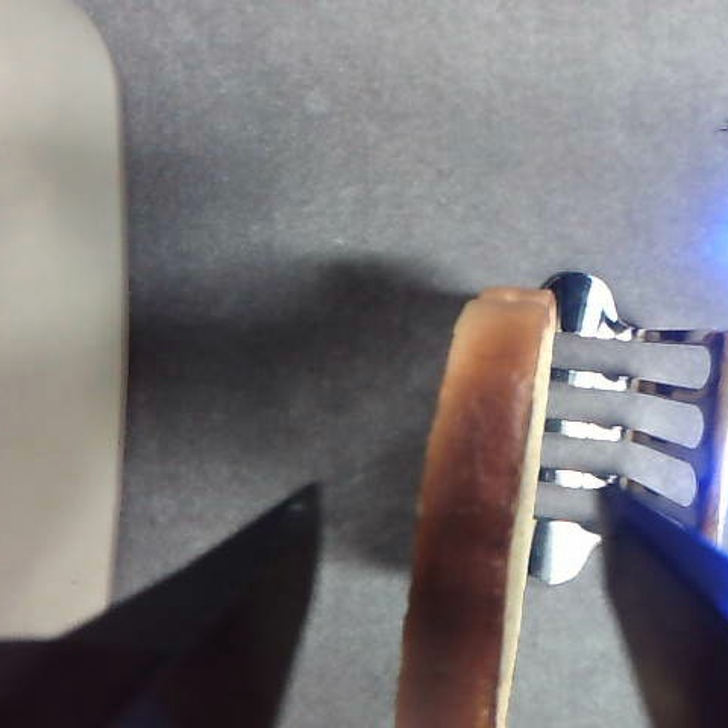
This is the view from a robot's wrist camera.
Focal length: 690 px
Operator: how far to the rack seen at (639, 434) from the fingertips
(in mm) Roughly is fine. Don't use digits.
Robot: One hundred fifty-two millimetres
